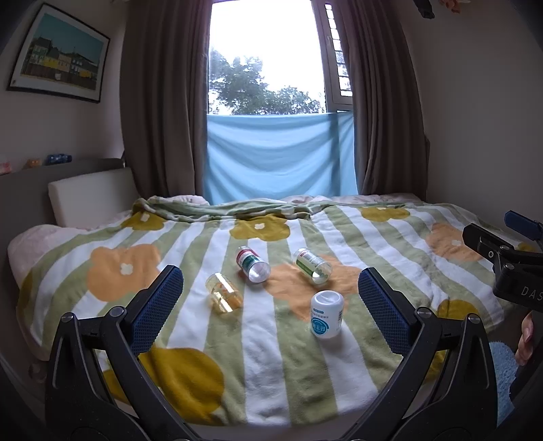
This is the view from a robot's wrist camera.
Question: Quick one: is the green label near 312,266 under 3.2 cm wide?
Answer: No

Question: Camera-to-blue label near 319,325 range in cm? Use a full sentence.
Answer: Measured from the camera, the blue label near 319,325 is 34 cm away.

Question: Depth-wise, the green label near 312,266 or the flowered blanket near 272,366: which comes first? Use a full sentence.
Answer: Between the green label near 312,266 and the flowered blanket, the one closer to the camera is the flowered blanket.

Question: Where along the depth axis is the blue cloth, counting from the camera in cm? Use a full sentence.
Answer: Relative to the camera, the blue cloth sits at a depth of 135 cm.

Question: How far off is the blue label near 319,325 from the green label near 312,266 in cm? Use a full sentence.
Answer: Measured in 3D, the distance from the green label near 312,266 to the blue label near 319,325 is 19 cm.

